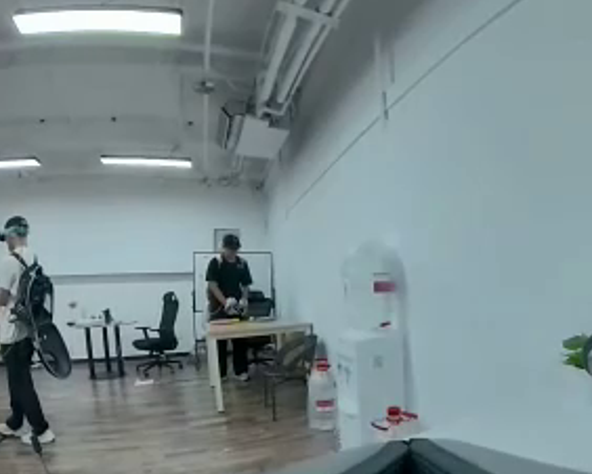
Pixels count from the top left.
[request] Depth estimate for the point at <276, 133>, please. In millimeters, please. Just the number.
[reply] 3705
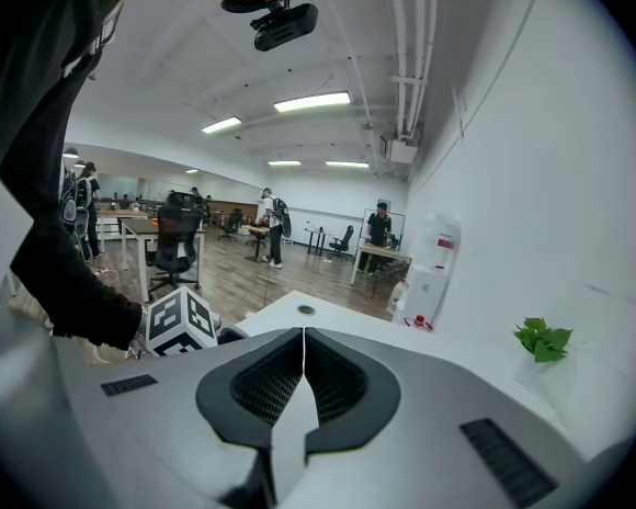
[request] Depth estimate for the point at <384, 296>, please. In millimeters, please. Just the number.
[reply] 2787
